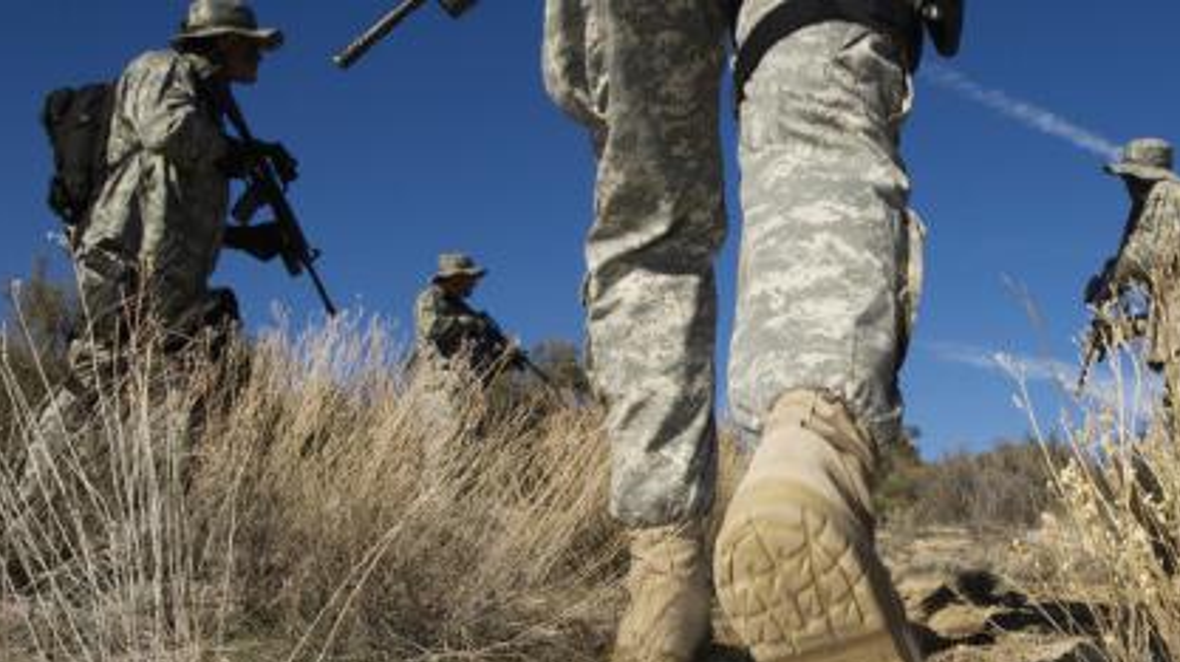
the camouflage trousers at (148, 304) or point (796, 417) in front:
Point (796, 417)
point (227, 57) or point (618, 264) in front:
Point (618, 264)
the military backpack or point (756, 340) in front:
Point (756, 340)
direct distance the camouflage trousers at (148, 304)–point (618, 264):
2.17 metres
